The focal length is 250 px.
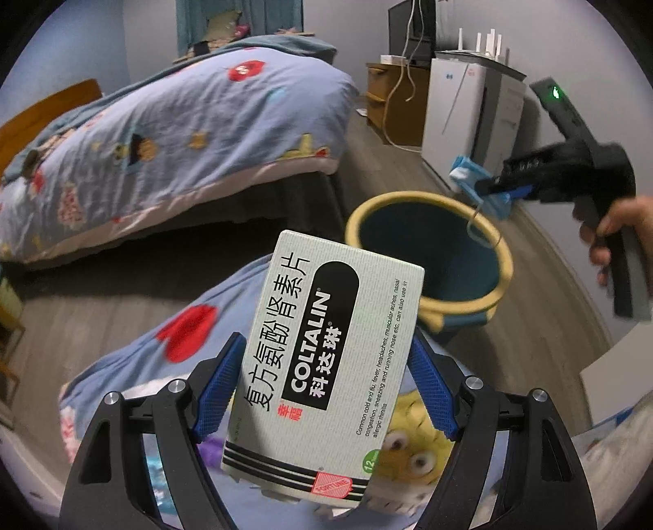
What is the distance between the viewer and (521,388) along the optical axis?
40.2 cm

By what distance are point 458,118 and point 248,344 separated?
98.4 cm

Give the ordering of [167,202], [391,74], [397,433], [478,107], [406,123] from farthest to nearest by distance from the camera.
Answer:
[406,123] > [391,74] > [478,107] > [167,202] > [397,433]

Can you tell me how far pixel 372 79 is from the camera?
1.267 meters

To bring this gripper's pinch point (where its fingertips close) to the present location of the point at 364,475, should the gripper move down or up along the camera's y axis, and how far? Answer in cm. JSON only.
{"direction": "down", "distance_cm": 5.2}

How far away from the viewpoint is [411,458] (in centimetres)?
18.0

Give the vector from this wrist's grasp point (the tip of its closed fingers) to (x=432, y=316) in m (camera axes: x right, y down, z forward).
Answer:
(0.119, 0.018, 0.131)

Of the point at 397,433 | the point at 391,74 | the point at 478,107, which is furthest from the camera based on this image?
the point at 391,74

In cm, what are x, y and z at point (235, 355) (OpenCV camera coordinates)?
(-3.6, 3.4, 9.1)

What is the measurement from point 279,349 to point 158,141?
22.11 inches

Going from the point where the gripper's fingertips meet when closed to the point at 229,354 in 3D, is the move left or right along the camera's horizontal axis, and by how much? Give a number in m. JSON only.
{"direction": "left", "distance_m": 0.037}

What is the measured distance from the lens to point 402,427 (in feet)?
0.668

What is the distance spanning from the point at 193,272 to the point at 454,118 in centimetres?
104.5

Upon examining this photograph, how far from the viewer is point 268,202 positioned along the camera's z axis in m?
0.540

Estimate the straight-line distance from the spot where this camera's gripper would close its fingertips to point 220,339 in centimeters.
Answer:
19.8

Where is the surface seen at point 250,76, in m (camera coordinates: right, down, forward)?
(-0.146, -0.369, 0.358)

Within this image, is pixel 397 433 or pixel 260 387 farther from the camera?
pixel 397 433

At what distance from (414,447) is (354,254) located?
209 mm

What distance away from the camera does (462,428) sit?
5.3cm

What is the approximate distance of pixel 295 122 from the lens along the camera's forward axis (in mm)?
338

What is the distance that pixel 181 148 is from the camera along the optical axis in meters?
0.412

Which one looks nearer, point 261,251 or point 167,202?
point 167,202

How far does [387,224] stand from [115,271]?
908 millimetres

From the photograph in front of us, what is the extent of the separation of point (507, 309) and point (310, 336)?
683 millimetres

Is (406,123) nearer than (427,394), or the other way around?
(427,394)

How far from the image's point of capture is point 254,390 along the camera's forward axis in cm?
9.1

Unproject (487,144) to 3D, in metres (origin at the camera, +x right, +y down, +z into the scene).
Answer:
(0.578, -0.450, 0.685)
